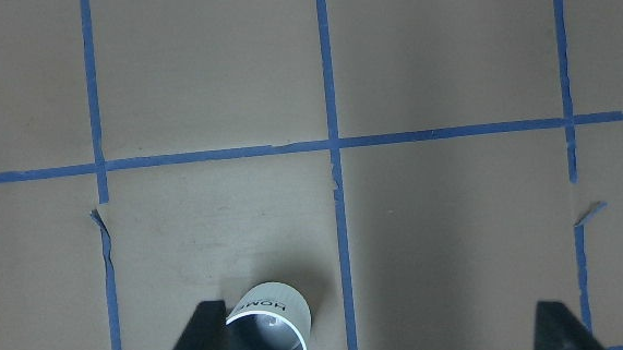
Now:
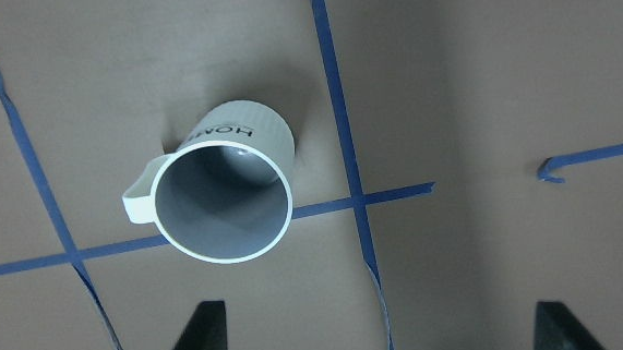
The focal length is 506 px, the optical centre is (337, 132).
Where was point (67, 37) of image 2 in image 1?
[163, 223]
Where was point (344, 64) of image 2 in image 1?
[354, 264]
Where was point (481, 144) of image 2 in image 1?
[455, 338]
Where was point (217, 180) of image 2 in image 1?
[248, 344]
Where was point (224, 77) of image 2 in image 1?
[266, 264]
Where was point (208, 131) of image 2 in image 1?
[255, 303]
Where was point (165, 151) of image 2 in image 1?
hidden
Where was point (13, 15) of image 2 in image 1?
[131, 204]
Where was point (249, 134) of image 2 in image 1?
[283, 309]
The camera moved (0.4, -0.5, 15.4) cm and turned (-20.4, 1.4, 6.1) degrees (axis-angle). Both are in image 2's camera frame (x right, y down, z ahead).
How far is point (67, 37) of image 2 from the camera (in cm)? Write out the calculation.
In image 1: (163, 223)
Lens distortion: small
With the camera's turn undone = (163, 223) rotated by (20.4, -1.4, -6.1) degrees = (151, 60)
Shift in x = 151 − 67 = 84 px
Pixels from centre = 151 − 337 = -186 px
Depth = (focal length × move right − pixels from centre × move ahead) ÷ shift = (506 × 0.4 − (-186) × 15.4) ÷ 84 = (202.4 − (-2864.4)) ÷ 84 = 3066.8 ÷ 84 = 36.5 cm
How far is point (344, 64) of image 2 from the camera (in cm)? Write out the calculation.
In image 1: (354, 264)
Lens distortion: small
With the camera's turn undone = (354, 264) rotated by (20.4, -1.4, -6.1) degrees = (345, 79)
Shift in y = 79 − 64 = 15 px
Pixels from centre = 79 − 132 = -53 px
Depth = (focal length × move down − pixels from centre × move ahead) ÷ shift = (506 × (-0.5) − (-53) × 15.4) ÷ 15 = (-253 − (-816.2)) ÷ 15 = 563.2 ÷ 15 = 37.5 cm
